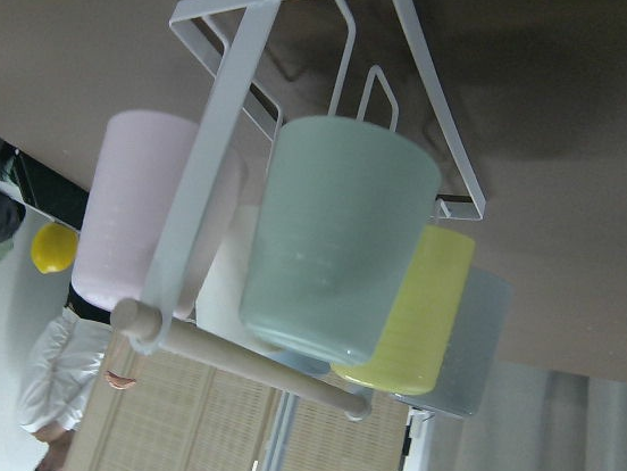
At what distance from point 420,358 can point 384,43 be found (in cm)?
16.4

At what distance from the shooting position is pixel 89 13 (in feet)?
1.086

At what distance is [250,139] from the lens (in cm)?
42.3

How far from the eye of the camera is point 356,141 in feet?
0.670

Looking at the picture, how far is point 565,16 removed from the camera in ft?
0.758

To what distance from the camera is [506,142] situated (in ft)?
1.075

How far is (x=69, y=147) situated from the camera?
56.6 cm

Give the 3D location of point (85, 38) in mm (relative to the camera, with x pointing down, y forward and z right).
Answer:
(-135, 359, -156)

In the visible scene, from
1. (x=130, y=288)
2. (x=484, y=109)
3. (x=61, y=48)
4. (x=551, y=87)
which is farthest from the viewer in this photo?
(x=61, y=48)

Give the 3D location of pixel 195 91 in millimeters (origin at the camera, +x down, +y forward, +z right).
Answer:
(-104, 380, -85)

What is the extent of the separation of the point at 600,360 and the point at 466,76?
57.2 centimetres

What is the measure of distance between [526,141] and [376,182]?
0.523 ft

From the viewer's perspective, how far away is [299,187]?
210 millimetres

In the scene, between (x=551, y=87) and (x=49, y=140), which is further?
(x=49, y=140)

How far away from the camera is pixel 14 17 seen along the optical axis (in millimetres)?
361

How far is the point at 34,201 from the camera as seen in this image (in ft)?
2.044

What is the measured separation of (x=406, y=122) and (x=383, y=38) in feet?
0.248

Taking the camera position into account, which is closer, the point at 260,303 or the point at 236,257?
the point at 260,303

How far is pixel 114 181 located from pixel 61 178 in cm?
44.7

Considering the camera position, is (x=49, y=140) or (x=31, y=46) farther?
(x=49, y=140)

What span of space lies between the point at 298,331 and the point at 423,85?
172 millimetres

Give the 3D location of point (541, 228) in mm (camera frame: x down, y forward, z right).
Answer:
(-6, 416, 177)

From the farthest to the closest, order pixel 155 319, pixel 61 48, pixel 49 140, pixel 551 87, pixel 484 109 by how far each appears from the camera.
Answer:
1. pixel 49 140
2. pixel 61 48
3. pixel 484 109
4. pixel 551 87
5. pixel 155 319
